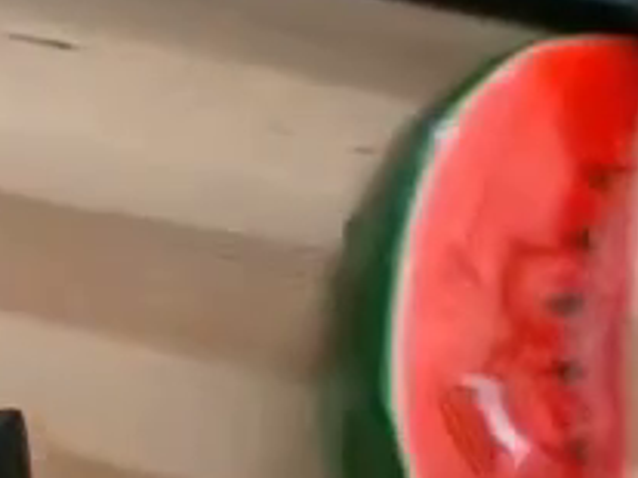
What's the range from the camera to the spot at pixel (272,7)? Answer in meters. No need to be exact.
Its depth is about 0.24 meters.
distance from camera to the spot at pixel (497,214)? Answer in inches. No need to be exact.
Estimated at 8 inches.
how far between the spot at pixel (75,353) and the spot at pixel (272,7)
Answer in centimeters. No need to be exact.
It's about 10 centimeters.
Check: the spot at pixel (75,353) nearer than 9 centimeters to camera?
no
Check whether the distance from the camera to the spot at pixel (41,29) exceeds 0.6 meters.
no
